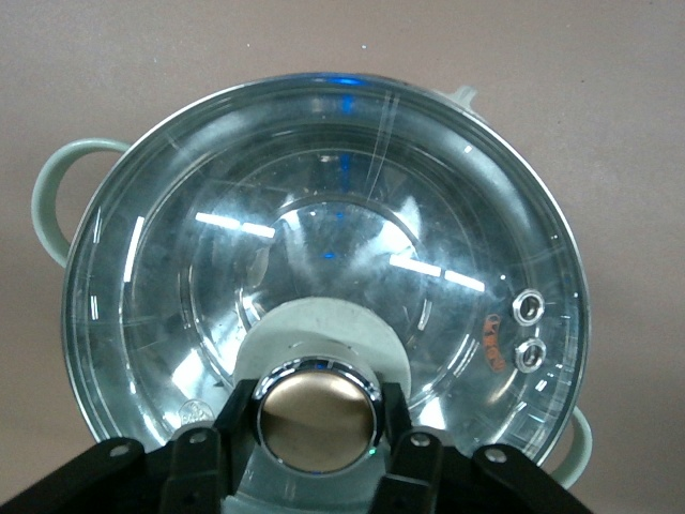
Q1. Give an estimate of the distance between point (x=242, y=446) and the copper-coloured knob @ (x=318, y=421).
A1. 0.027 meters

Q2. Let me know the depth of the copper-coloured knob @ (x=318, y=421).
A2. 0.133 meters

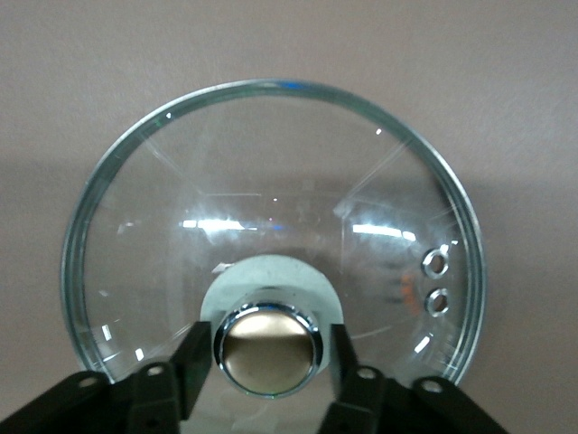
Q3. Give an estimate of the distance between point (x=461, y=77) and point (x=91, y=209).
A3. 0.215 meters

Q4. Let me know the depth of point (x=21, y=410).
A4. 0.094 meters

